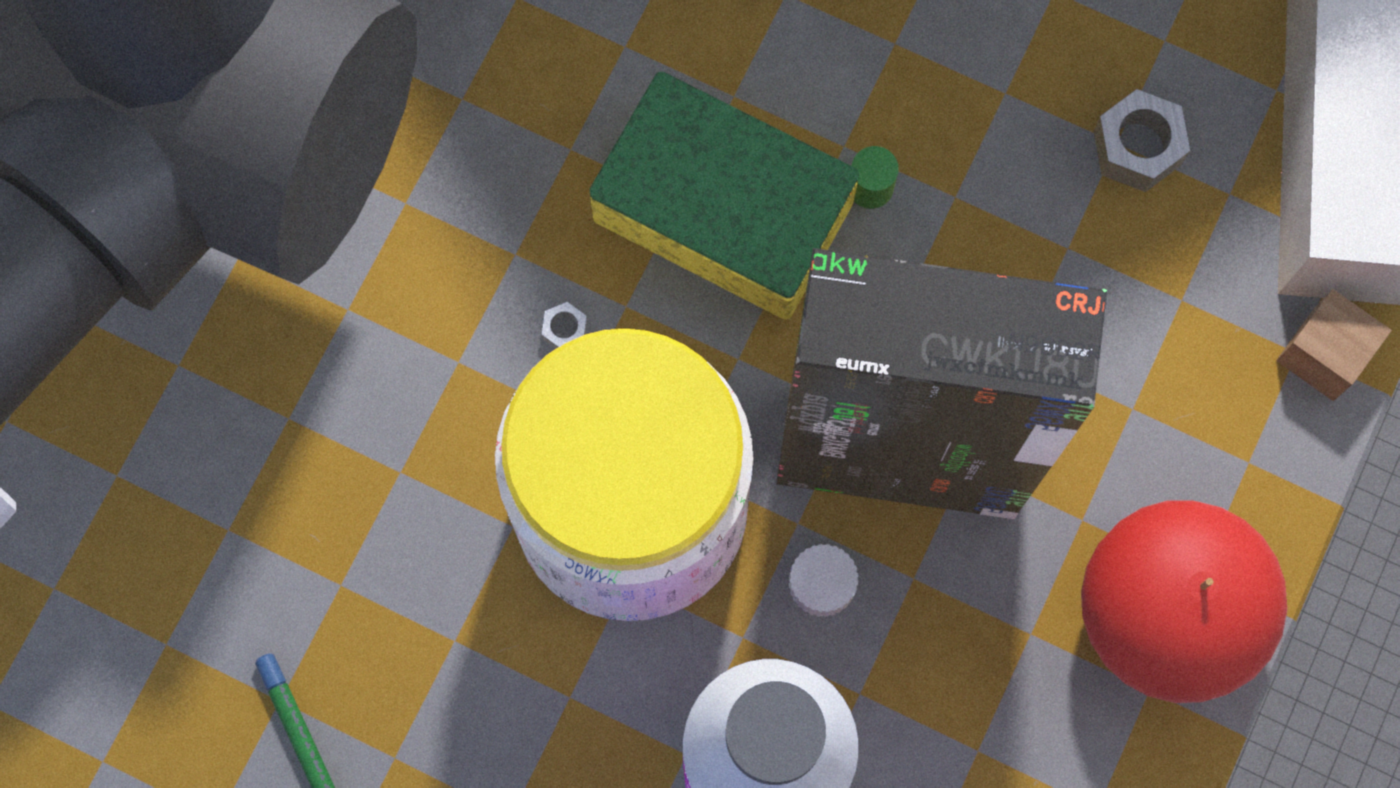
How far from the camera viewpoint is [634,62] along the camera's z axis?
3.015ft

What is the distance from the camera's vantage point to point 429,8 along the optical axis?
924mm

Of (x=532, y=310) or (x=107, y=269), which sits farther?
(x=532, y=310)

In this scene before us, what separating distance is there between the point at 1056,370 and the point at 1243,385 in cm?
21.3

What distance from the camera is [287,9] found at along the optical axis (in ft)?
2.45

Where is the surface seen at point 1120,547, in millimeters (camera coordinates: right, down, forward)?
(149, 55, 817)

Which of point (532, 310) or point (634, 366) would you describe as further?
point (532, 310)

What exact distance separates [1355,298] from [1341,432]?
0.05 metres

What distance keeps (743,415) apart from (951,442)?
0.07m

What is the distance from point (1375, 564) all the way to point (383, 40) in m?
0.93

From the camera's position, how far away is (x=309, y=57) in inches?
29.07

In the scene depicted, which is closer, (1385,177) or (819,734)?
(819,734)

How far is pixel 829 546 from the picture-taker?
85.9cm

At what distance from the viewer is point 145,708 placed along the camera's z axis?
2.811 ft

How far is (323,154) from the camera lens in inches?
29.94

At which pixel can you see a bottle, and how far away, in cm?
(770,731), 68.6 cm

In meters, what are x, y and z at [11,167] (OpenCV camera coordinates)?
(-0.221, -0.073, 0.740)

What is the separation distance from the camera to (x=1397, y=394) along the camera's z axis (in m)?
1.52

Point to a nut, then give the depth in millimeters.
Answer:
[1148,116], 903 millimeters
